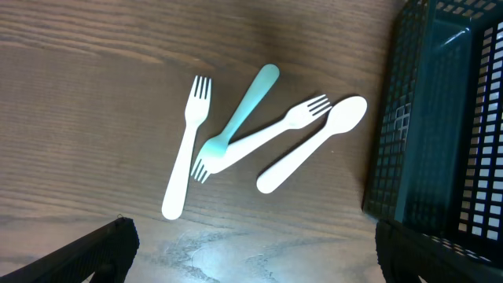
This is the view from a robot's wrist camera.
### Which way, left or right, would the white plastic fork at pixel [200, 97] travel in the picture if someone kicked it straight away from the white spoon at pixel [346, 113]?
Left.

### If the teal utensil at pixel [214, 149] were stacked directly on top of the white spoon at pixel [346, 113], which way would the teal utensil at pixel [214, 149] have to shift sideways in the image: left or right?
Right.

